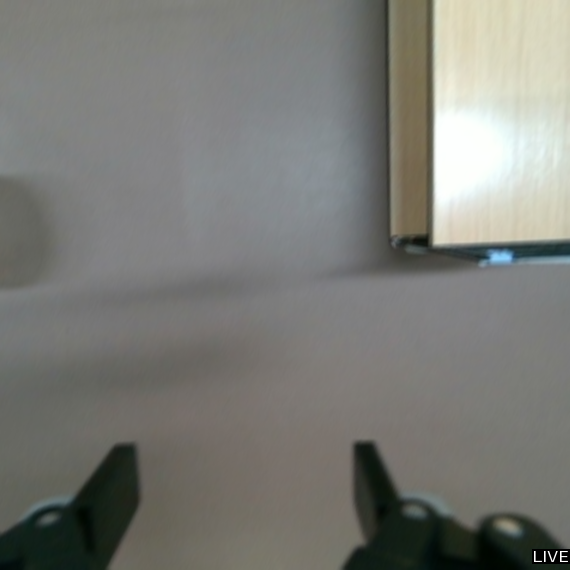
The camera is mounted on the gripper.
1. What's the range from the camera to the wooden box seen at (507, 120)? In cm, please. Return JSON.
{"estimate_cm": 41.7}
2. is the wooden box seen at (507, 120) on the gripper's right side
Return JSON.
{"estimate": true}
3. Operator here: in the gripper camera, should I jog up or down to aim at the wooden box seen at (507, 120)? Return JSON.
{"estimate": "up"}
